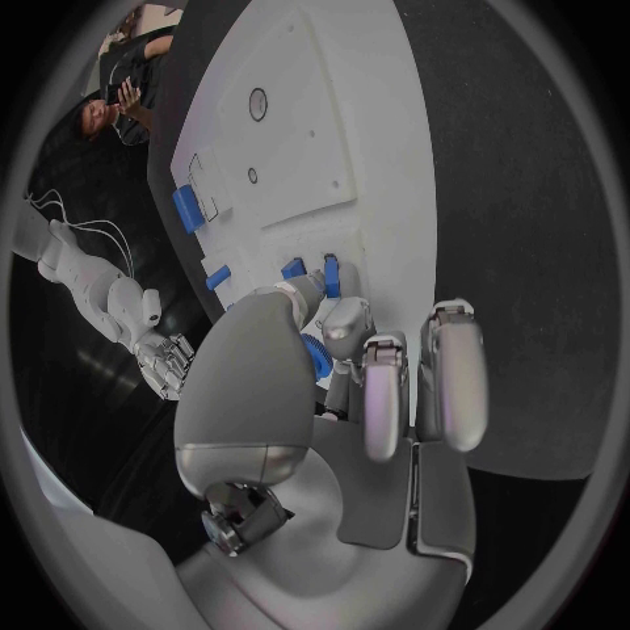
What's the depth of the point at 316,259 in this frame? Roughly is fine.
About 144 millimetres
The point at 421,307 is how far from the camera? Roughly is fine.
About 118 millimetres
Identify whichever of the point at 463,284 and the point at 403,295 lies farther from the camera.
The point at 403,295
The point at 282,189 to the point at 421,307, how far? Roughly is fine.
About 128 millimetres
